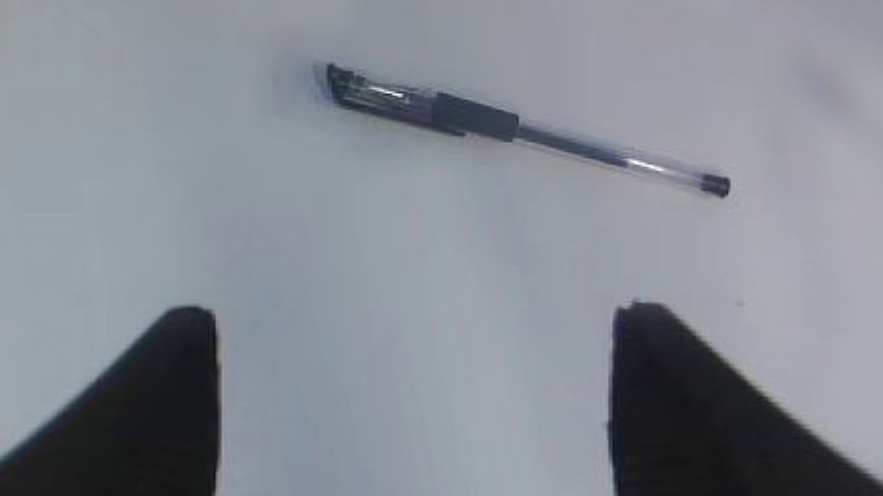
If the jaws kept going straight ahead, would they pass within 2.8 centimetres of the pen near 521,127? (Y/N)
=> N
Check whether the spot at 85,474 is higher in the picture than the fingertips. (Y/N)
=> N
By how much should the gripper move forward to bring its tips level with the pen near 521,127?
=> 22.2 centimetres
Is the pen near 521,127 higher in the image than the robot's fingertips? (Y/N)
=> Y
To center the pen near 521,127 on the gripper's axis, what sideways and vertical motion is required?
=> 3.9 centimetres to the right, 5.7 centimetres down
